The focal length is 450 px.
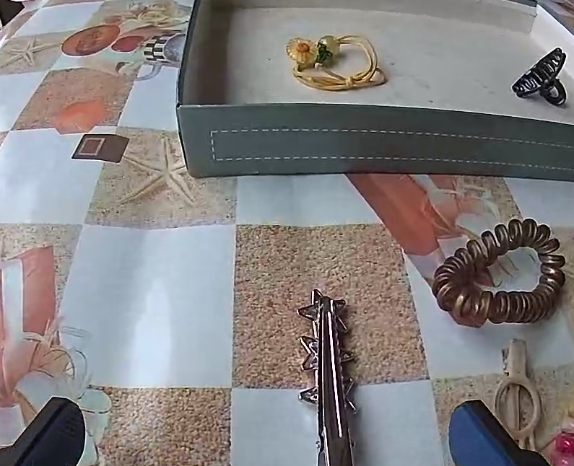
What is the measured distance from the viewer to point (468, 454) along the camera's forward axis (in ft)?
0.307

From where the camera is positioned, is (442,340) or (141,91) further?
(141,91)

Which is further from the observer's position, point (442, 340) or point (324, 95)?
point (324, 95)

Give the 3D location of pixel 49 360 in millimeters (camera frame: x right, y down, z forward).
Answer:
(-79, 41, 128)

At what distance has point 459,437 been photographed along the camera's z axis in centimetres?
10.0

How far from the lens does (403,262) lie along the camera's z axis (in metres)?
0.163

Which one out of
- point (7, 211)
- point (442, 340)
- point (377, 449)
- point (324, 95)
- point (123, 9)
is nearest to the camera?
point (377, 449)

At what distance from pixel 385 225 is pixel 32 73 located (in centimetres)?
23.8

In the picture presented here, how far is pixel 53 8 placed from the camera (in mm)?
323

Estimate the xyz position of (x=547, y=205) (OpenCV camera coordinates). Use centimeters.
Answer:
(12.6, -1.6, 19.0)

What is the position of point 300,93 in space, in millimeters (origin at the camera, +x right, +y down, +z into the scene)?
(8, -75, 232)

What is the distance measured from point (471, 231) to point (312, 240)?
6.8cm

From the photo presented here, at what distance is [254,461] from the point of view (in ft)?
0.374

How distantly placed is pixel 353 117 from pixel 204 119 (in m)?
0.057

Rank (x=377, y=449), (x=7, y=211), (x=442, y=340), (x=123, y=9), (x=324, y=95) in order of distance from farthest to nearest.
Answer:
(x=123, y=9), (x=324, y=95), (x=7, y=211), (x=442, y=340), (x=377, y=449)

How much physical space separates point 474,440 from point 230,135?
13.7 cm

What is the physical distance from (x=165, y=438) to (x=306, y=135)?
123 millimetres

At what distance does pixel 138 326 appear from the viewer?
141 millimetres

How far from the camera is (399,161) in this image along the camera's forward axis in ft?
0.623

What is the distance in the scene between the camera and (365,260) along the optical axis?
0.163 m

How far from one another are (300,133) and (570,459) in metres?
0.153

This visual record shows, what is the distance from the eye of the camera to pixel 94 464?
0.109 meters

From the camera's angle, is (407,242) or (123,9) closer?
(407,242)
